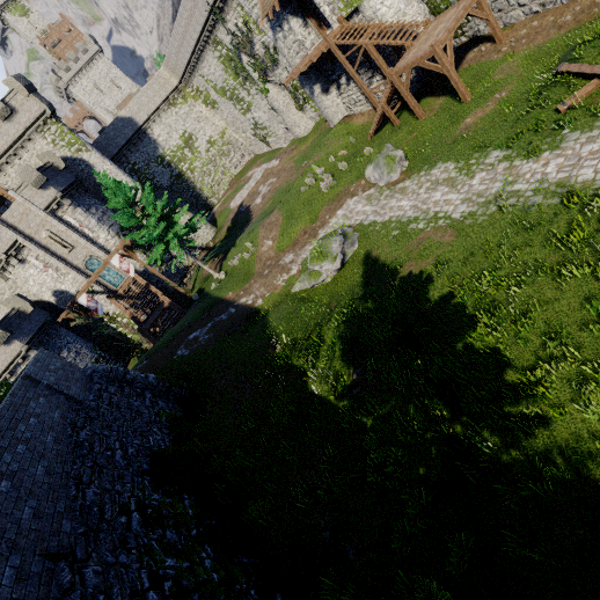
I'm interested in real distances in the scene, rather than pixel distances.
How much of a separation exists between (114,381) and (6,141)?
32766mm

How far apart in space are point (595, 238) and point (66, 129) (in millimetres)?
44099

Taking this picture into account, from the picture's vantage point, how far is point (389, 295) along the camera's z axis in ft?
44.2

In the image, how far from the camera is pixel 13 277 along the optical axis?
115ft

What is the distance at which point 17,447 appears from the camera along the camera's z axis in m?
8.68

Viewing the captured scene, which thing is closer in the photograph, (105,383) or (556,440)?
(556,440)

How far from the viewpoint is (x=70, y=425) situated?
1099 centimetres

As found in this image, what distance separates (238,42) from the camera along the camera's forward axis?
3475cm

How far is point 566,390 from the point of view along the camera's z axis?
25.7ft

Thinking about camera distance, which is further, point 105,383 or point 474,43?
point 474,43

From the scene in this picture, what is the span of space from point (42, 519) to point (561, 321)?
11.8 meters

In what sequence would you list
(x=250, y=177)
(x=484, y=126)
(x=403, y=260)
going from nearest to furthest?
(x=403, y=260)
(x=484, y=126)
(x=250, y=177)

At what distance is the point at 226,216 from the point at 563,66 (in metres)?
34.9

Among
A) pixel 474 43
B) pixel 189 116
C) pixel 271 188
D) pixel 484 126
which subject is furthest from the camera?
pixel 189 116

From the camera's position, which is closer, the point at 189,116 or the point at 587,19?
the point at 587,19

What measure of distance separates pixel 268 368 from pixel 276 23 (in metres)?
25.4

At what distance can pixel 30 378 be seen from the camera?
12079 mm

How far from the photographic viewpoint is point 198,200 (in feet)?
165

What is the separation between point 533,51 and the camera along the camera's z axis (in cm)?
1649

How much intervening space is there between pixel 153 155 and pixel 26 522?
4904 centimetres

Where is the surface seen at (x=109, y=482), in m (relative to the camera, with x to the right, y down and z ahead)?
(-4.76, 4.53, 9.40)

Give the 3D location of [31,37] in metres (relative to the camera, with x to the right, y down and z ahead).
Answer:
(-51.48, -50.47, 69.46)

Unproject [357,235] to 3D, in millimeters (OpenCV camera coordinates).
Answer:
(2859, -3252, 18434)
